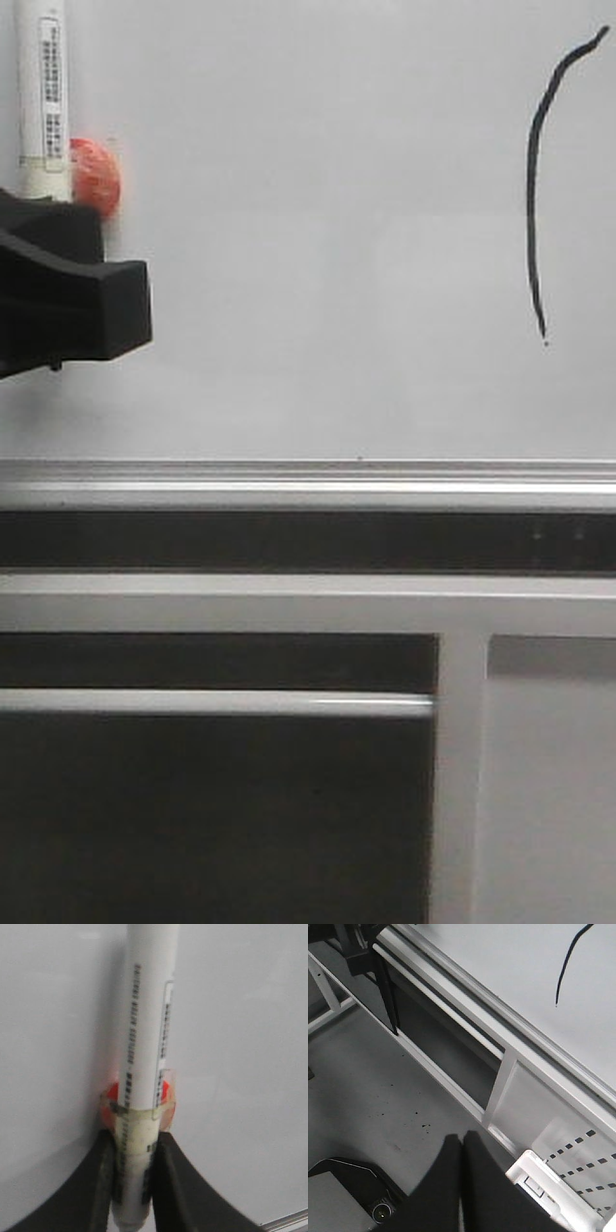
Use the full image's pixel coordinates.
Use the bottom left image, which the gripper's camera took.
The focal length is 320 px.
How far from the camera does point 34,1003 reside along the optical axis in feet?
0.334

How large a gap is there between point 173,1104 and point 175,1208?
52 millimetres

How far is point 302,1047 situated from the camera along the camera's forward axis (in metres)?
0.162

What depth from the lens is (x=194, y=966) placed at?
120 millimetres

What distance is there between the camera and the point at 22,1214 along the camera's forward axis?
13.2 cm

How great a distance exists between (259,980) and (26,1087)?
10.3 cm

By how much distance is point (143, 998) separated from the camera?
8.7 centimetres

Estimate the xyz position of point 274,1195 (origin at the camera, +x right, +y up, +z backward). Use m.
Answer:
(0.072, -0.070, -0.200)

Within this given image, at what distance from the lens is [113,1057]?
0.118m

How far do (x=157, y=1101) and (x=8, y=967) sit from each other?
62mm

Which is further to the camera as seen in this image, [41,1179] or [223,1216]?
[41,1179]

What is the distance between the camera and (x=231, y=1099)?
0.513 feet

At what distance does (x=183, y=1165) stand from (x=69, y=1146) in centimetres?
5.6

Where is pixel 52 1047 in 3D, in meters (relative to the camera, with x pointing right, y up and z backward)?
(-0.036, 0.011, -0.110)

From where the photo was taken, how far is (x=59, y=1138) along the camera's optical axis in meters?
0.125

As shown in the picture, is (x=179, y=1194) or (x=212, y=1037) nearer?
(x=179, y=1194)

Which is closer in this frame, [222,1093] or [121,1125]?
[121,1125]

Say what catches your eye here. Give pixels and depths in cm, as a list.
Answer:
- upright marker (145,1040): 8.9 cm
